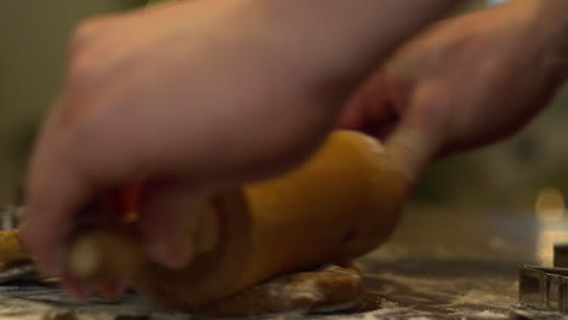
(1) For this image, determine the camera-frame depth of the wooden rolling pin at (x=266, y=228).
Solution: 50.9 centimeters
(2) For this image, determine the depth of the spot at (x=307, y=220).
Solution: 53.7 centimeters
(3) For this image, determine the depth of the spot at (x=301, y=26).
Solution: 39.5 centimeters
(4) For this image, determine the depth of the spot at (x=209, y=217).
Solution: 48.9 centimeters
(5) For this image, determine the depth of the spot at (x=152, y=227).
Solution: 42.0 centimeters
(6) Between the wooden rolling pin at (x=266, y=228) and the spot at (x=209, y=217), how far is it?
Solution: 3.4 centimeters
